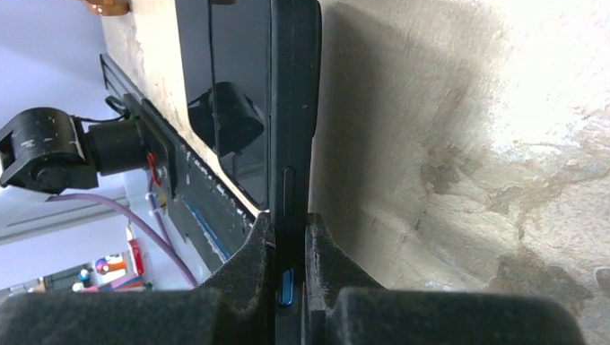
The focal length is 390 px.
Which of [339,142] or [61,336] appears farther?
[339,142]

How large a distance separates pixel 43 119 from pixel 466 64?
43.3 cm

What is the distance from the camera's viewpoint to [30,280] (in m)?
0.82

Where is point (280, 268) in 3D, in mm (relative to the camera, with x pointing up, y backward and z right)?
(-22, -90, -6)

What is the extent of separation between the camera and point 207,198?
355 millimetres

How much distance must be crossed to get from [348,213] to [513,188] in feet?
0.27

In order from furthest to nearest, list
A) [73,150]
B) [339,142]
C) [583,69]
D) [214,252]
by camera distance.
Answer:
[73,150] > [214,252] > [339,142] > [583,69]

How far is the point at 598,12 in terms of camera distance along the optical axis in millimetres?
88

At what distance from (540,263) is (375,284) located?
0.200ft

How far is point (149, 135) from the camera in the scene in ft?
1.48

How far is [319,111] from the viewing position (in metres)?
0.18

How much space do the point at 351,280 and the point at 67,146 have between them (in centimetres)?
41.1

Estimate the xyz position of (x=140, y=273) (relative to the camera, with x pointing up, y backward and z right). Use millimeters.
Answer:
(-220, -828, -357)

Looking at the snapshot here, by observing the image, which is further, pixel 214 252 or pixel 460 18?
pixel 214 252

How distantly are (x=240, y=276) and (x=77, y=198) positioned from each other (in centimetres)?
40.8

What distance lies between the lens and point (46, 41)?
61.5cm

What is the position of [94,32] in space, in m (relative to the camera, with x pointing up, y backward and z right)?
(0.237, -0.652, -0.357)

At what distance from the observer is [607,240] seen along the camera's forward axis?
3.79 inches

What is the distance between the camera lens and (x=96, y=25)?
647 millimetres

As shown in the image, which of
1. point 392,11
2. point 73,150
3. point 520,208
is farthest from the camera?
point 73,150

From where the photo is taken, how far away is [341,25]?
0.518 ft

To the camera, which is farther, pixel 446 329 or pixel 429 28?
pixel 429 28

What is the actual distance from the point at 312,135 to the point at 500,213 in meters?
0.06
